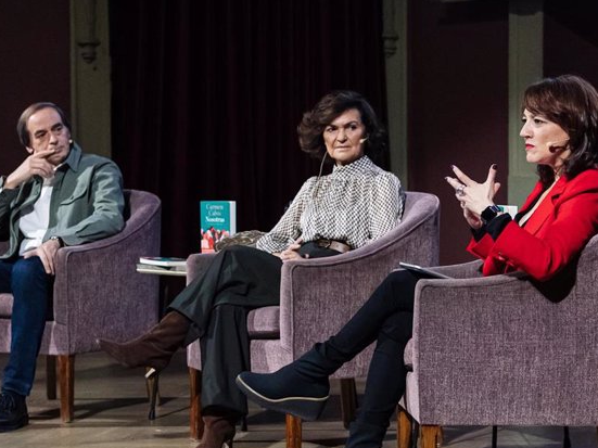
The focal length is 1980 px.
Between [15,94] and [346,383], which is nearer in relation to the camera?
[346,383]

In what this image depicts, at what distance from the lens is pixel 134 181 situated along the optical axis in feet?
33.6

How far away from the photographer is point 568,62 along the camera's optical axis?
923cm

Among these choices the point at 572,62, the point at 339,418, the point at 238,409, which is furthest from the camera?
the point at 572,62

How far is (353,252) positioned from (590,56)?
143 inches

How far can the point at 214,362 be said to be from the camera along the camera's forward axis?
5886mm

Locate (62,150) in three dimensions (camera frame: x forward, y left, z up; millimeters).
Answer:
(7452, 892, 278)

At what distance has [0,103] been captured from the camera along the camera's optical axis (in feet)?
34.5

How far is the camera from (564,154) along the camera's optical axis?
477 centimetres

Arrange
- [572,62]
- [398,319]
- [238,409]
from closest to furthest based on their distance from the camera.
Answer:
[398,319] < [238,409] < [572,62]

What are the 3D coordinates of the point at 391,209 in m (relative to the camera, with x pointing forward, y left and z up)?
(6.39, -0.30, 0.05)

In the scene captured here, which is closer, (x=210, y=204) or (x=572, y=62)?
(x=210, y=204)

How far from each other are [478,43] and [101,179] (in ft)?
9.23

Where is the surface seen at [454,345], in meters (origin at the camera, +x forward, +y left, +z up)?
(4.51, -0.35, -0.28)

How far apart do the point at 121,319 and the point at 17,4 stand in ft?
12.3

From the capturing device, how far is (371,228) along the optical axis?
21.0 feet

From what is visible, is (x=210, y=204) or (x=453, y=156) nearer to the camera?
(x=210, y=204)

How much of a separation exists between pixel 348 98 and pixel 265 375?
1.87 metres

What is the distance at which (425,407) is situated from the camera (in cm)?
452

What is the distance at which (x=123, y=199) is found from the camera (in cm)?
735

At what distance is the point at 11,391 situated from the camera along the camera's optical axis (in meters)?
6.71

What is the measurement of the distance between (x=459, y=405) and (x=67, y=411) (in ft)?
8.70

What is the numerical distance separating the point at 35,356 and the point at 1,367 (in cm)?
250
